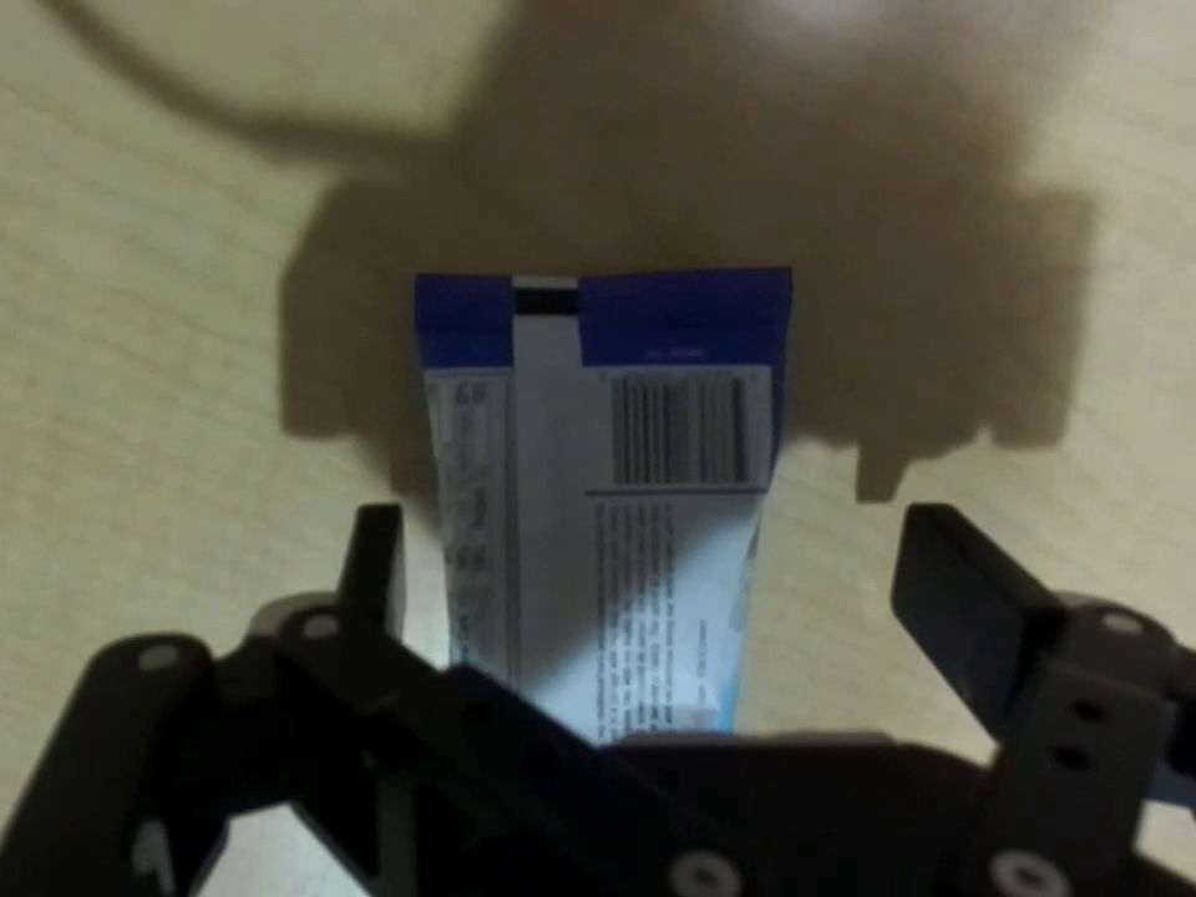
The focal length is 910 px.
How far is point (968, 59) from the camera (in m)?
0.175
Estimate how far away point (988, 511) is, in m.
0.186
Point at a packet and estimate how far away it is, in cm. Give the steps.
Pixel: (603, 378)
Edge pixels: (441, 510), (762, 504)
Span in the image = √((762 − 441)² + (510 − 504)²) = 321 px
True span ≈ 6.1 cm
Distance from the camera = focal length × true span ÷ span in the image = 910 × 6.1 ÷ 321 = 17.3 cm
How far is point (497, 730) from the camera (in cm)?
8.9
